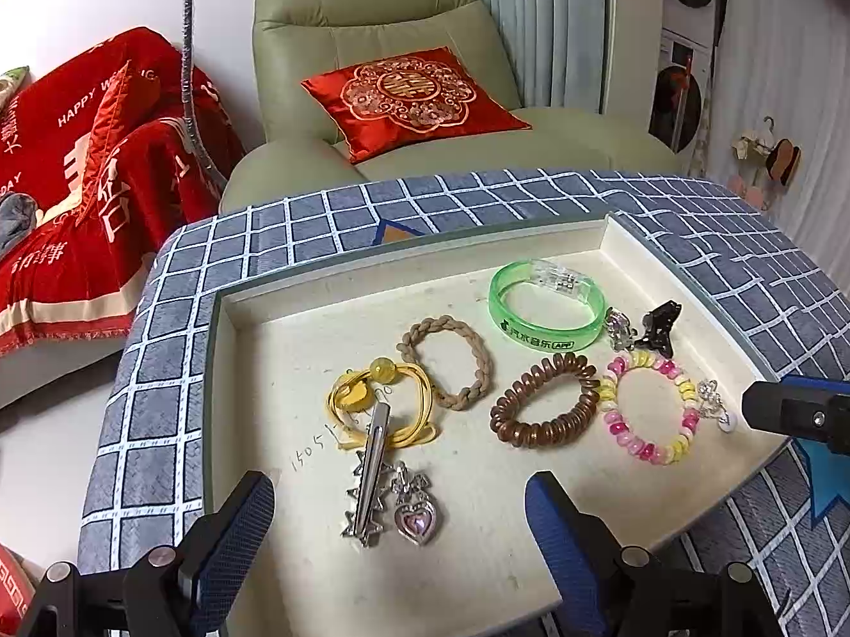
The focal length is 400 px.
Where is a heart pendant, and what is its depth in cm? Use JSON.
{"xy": [413, 519], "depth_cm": 15.7}
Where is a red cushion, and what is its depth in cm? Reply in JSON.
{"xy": [392, 103], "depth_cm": 70.8}
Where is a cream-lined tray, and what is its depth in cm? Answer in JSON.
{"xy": [321, 602], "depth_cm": 13.8}
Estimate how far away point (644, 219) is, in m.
0.317
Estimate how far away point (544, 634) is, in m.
0.123
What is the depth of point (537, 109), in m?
0.871
